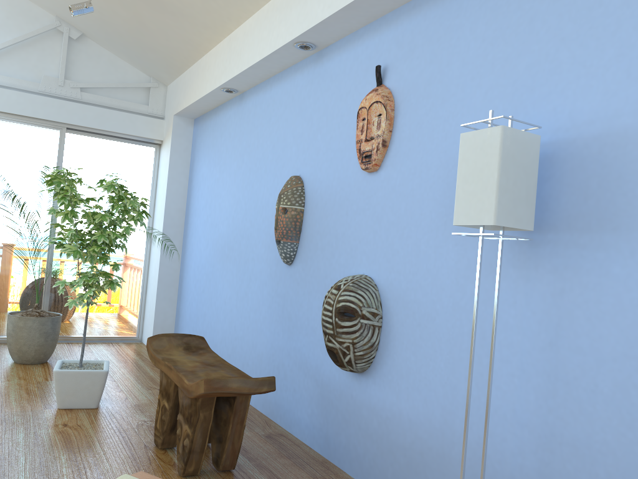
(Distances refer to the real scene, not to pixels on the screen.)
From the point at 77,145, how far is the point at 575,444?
489 centimetres

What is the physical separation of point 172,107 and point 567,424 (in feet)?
14.9

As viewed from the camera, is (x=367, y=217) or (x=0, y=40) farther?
(x=0, y=40)

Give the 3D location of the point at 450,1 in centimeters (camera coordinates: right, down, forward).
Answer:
(54, -98, 228)

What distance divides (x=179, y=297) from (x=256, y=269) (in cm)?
176

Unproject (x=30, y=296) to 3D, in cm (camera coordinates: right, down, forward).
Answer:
(-259, 51, 496)

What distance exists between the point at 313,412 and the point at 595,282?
1.74 m

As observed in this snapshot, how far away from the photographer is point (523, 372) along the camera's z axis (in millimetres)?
1807

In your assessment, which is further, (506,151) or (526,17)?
(526,17)

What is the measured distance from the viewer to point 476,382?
1973 millimetres

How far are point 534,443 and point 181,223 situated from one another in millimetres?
4112

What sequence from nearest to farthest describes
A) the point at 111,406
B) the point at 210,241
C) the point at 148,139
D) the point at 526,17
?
the point at 526,17
the point at 111,406
the point at 210,241
the point at 148,139

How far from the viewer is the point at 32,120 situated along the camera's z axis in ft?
16.1

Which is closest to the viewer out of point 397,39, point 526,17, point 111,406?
point 526,17

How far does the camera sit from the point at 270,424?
10.6ft

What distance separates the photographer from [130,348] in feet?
16.8

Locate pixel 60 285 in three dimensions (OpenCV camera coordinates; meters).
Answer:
(-1.52, 0.27, 3.25)

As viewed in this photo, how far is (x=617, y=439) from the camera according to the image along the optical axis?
4.99 ft

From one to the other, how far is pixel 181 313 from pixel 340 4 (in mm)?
3325

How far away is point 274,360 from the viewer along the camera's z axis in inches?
133

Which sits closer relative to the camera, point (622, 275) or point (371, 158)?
point (622, 275)

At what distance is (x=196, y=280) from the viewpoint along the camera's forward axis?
4801mm

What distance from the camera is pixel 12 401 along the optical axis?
3247 mm
